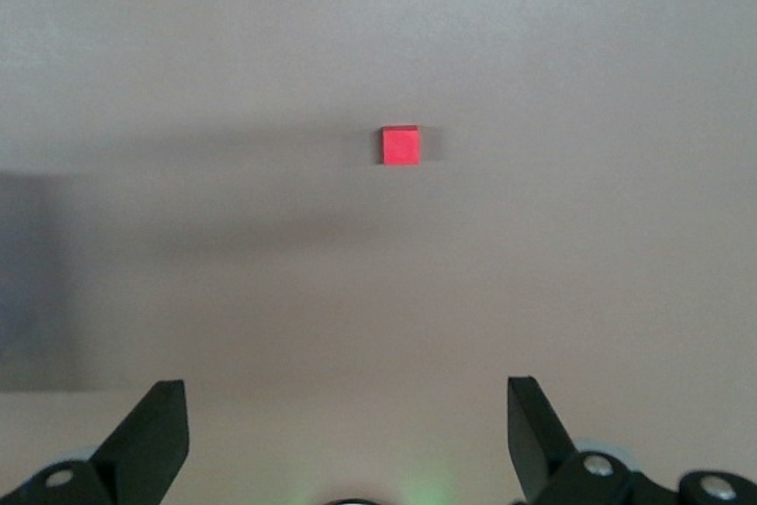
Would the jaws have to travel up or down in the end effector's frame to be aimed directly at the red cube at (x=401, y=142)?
up
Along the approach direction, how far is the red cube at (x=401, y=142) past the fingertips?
38.6 cm
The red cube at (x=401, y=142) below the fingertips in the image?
no
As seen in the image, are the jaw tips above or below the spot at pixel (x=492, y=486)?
above
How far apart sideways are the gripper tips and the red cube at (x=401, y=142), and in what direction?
3.1 cm right
